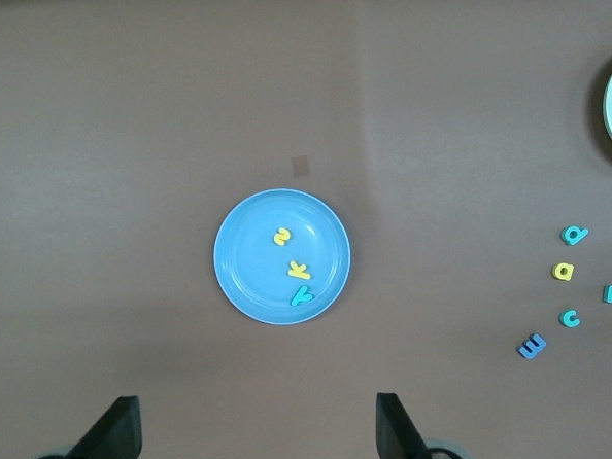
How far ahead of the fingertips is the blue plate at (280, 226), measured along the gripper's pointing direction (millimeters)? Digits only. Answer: 434
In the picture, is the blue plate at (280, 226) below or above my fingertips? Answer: Above
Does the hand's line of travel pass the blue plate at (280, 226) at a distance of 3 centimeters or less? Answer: No
